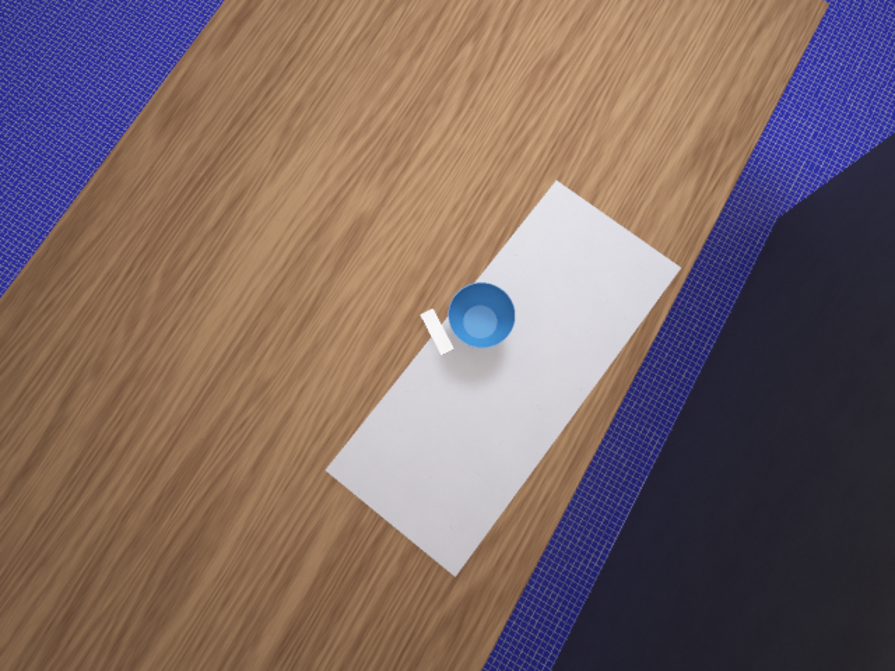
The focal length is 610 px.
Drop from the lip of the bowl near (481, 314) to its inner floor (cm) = 4.5
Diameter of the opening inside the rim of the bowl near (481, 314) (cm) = 9.5
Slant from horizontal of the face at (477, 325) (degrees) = 0
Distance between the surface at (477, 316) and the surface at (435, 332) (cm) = 6.8
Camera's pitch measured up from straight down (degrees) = 12
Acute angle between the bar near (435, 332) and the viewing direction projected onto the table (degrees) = 27
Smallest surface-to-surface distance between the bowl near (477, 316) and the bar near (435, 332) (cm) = 2.3
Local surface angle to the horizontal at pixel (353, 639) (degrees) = 0
